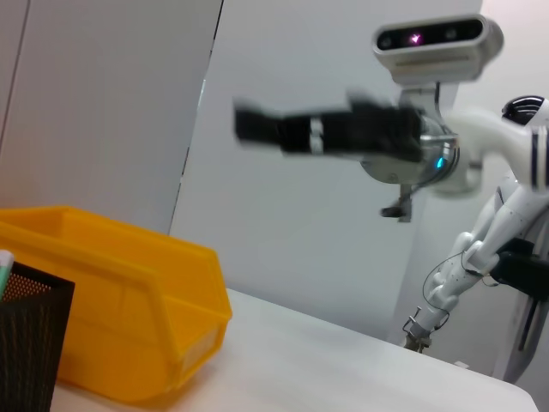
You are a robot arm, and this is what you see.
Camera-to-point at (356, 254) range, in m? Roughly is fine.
About 0.85 metres
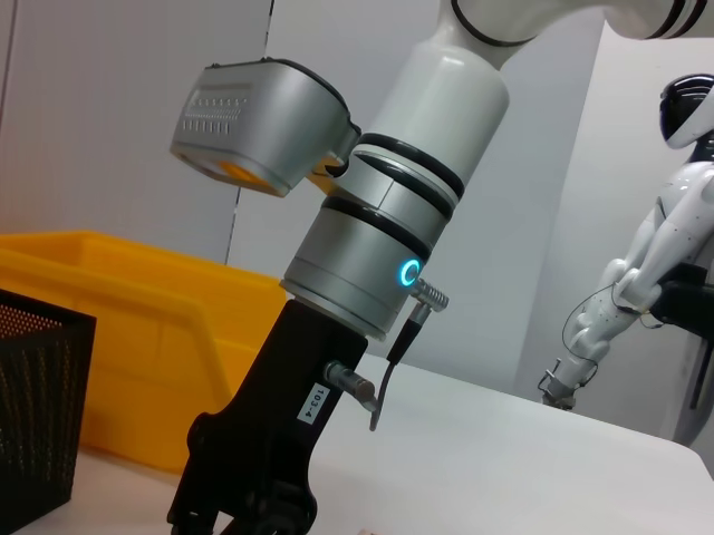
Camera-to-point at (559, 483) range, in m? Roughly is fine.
About 0.57 metres
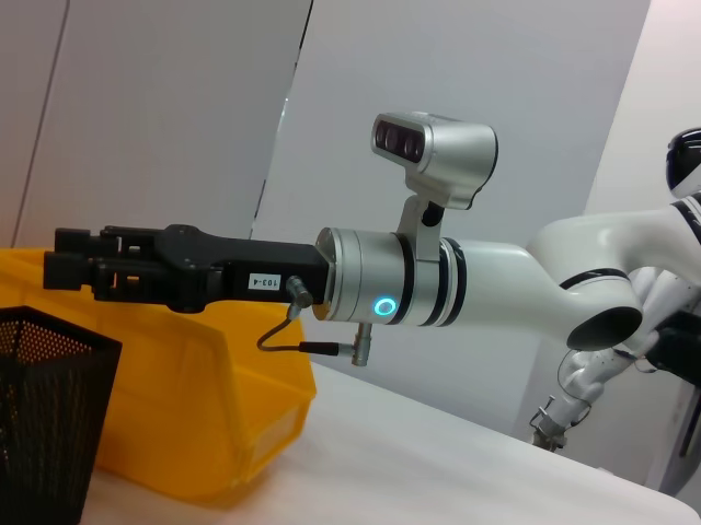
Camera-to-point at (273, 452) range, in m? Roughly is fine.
About 0.48 metres
